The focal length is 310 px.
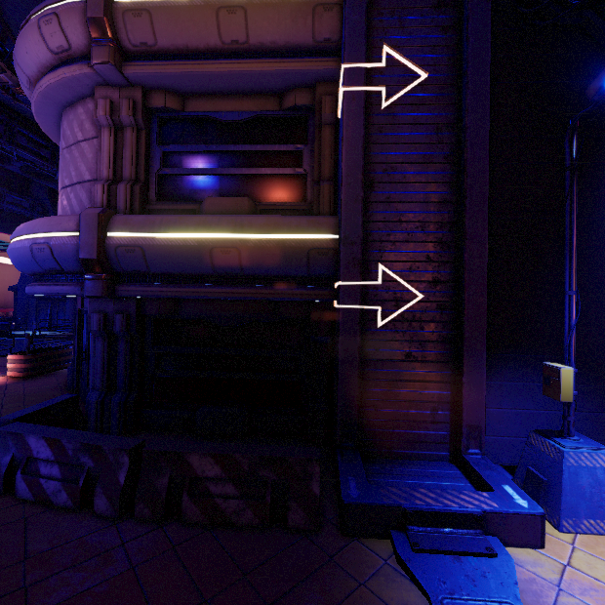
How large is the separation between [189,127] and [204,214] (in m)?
2.25

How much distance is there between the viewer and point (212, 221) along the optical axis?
6.10m

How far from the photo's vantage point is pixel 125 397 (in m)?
6.85

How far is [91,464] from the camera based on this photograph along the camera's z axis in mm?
4478

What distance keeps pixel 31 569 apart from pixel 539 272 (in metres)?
8.32

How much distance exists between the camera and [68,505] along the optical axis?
4408 mm

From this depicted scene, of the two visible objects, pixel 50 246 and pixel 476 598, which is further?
pixel 50 246

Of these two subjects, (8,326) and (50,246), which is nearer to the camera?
(50,246)

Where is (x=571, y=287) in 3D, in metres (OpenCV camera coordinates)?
(3.99, -0.23, 4.63)

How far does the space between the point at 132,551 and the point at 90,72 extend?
28.4 feet

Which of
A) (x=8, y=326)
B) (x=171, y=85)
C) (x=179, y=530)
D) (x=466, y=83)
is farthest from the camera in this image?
(x=8, y=326)

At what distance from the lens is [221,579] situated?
336 centimetres

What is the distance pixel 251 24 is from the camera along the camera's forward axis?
6.07m

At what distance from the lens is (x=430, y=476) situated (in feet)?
16.6

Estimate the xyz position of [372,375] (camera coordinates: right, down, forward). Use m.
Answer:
(1.26, 1.30, 5.64)

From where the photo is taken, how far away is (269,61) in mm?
6269

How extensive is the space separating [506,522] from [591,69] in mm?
7659

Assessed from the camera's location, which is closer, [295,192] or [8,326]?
[295,192]

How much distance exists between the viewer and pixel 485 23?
17.5ft

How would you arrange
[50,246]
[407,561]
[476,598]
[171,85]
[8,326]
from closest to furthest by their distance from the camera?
[476,598] < [407,561] < [50,246] < [171,85] < [8,326]

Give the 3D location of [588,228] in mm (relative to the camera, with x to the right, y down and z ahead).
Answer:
(5171, -1337, 5618)

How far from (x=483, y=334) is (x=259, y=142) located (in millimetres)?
6193

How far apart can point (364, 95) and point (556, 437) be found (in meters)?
6.30
